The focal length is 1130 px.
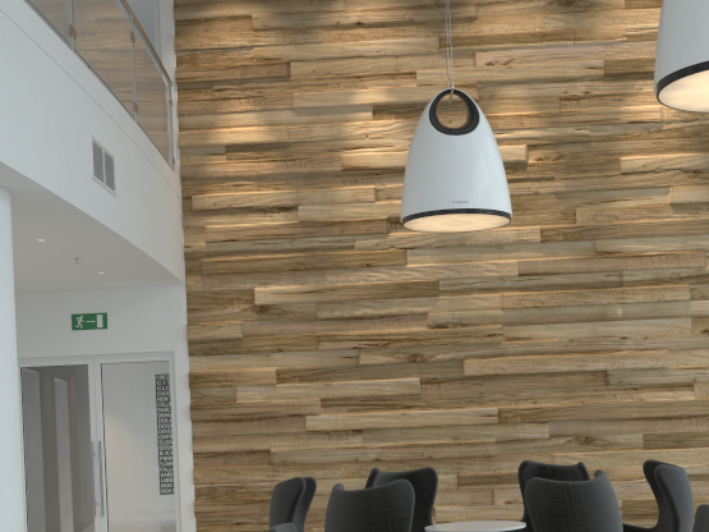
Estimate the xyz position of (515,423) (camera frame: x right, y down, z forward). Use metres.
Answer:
(1.66, 1.62, 11.56)

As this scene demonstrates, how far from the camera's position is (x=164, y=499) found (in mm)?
12114

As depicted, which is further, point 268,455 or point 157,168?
point 268,455

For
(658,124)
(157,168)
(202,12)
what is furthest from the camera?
(202,12)

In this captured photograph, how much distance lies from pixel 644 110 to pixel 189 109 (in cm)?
475

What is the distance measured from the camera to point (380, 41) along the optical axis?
12.3 m

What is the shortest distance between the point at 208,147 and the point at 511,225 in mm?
3288

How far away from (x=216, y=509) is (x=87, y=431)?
5.44ft

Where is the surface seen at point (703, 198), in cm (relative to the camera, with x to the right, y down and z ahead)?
(358, -70, 1156)

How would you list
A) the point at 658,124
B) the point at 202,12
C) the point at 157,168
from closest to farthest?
1. the point at 157,168
2. the point at 658,124
3. the point at 202,12

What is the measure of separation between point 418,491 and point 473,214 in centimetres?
286

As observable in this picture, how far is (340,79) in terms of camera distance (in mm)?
12296

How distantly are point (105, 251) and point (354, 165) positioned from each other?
10.3ft

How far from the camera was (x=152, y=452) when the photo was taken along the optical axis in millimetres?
12193

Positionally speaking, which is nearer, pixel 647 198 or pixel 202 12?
pixel 647 198

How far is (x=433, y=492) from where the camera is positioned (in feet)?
33.1

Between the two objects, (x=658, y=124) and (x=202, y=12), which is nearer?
(x=658, y=124)

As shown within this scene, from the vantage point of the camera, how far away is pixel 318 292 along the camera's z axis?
39.4 feet

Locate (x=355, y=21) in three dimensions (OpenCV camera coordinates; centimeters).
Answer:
(4, -252, 1232)

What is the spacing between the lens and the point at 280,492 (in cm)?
868

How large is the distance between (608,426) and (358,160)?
12.5 ft

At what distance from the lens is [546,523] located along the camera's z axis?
23.7ft

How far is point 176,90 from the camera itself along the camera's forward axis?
12548 millimetres
